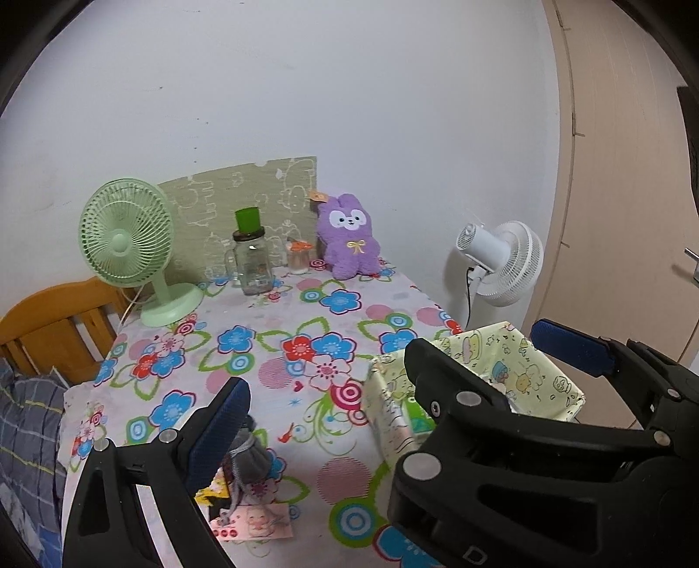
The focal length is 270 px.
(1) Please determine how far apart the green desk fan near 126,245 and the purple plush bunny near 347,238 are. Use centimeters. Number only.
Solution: 47.4
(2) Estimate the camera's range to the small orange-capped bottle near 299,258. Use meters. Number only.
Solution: 0.641
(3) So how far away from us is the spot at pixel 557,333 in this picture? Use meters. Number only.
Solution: 0.119
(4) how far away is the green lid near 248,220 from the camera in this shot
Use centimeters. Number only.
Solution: 50.8
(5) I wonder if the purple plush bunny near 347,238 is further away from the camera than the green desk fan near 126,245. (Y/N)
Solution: Y
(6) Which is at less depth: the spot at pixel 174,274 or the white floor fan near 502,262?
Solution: spot at pixel 174,274
